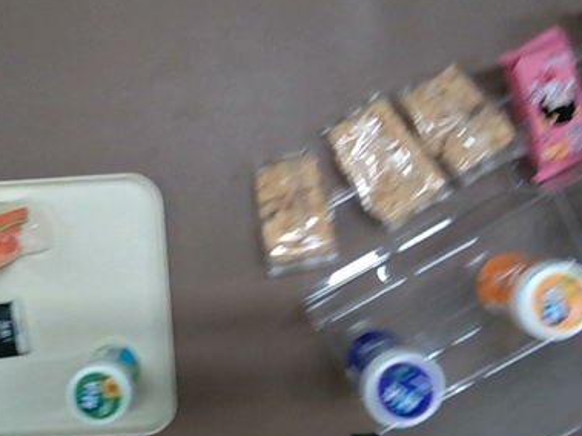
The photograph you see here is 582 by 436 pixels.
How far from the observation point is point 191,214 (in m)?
0.586

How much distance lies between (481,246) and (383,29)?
0.235 metres

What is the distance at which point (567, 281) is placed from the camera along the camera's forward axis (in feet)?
1.465

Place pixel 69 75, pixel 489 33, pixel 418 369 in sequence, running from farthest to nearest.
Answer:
1. pixel 489 33
2. pixel 69 75
3. pixel 418 369

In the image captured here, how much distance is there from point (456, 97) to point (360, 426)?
339 mm

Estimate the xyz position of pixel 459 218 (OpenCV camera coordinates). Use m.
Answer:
(0.165, 0.001, 0.611)

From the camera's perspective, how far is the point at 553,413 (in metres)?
0.636

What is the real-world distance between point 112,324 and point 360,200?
27.8 cm

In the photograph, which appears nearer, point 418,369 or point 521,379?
point 418,369

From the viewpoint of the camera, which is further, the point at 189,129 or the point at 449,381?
the point at 449,381

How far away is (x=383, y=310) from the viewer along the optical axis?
60.9 cm

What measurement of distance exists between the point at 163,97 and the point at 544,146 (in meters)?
0.352

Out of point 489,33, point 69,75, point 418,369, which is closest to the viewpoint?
point 418,369

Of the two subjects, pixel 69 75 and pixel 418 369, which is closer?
pixel 418 369

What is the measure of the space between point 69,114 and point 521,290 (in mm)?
431

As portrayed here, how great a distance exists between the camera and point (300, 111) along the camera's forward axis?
59.1cm

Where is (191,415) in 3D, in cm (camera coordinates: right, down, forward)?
(-10.3, 20.4, 59.7)

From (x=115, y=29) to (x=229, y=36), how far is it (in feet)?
0.366

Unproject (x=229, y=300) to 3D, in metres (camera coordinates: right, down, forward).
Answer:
(-0.063, 0.083, 0.595)

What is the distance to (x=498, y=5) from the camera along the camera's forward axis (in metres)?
0.606

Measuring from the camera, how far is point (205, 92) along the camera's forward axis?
0.580 metres

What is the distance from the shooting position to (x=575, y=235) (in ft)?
2.054

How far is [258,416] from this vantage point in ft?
1.982
